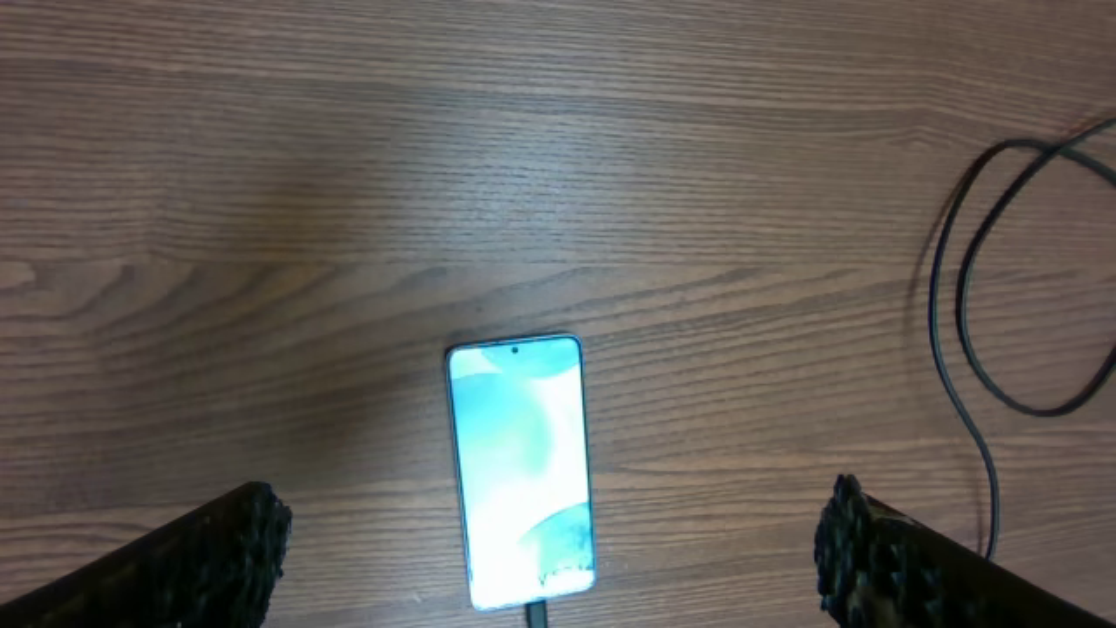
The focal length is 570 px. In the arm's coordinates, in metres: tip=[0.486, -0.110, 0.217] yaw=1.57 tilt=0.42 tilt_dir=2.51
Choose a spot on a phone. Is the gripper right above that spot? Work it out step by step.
Phone: at (517, 389)
Where the gripper would land: (453, 328)
Error right in the image ≈ 0.034 m
Error up in the image ≈ -0.033 m
Image right, in the arm's axes = (cos(yaw), sin(yaw)) = (cos(1.57), sin(1.57)) = (0.001, 1.000)
Image up, in the arm's axes = (-sin(yaw), cos(yaw)) = (-1.000, 0.001)
Move = error right * image right + error up * image up = 0.034 * (0.001, 1.000) + (-0.033) * (-1.000, 0.001) = (0.033, 0.034) m
Goal = tip + move = (0.486, -0.110) + (0.033, 0.034) = (0.519, -0.076) m
Distance to move = sqrt(0.033^2 + 0.034^2) = 0.047 m
Lined up (within 0.02 m)? 0.047 >= 0.02, so no
